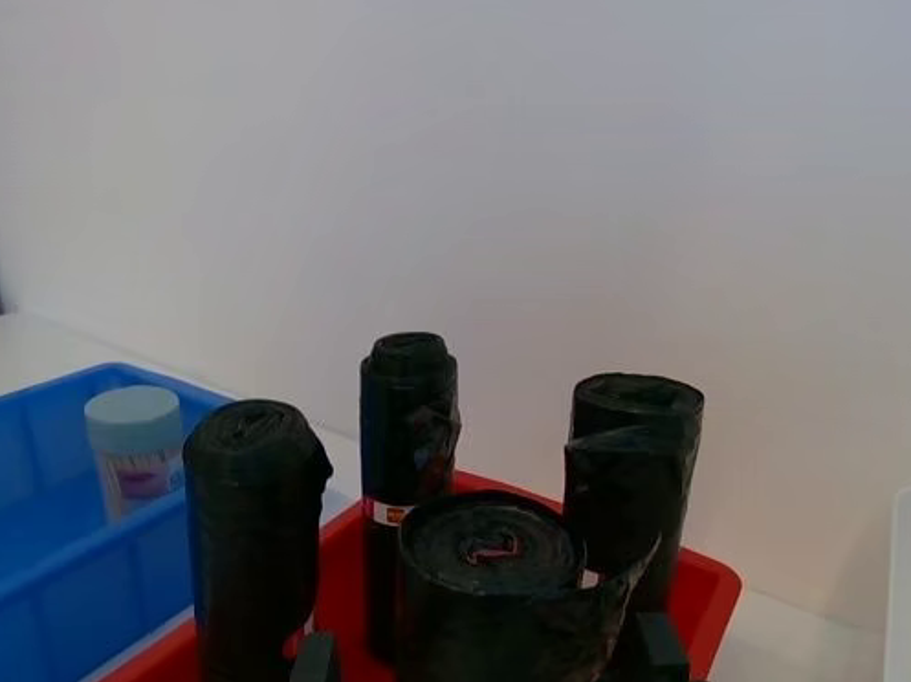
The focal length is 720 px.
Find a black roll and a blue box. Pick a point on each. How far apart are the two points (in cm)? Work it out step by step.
Black roll: at (259, 470), depth ≈ 20.1 cm
Blue box: at (15, 585), depth ≈ 28.5 cm
Offset in the image plane ≈ 13.3 cm
Depth offset = 28.5 - 20.1 = 8.4 cm
Straight-line distance = √(offset in the image plane² + depth offset²) = √(13.3² + 8.4²) = 15.7 cm
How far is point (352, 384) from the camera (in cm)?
53.9
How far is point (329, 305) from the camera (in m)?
0.523
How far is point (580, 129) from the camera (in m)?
0.385
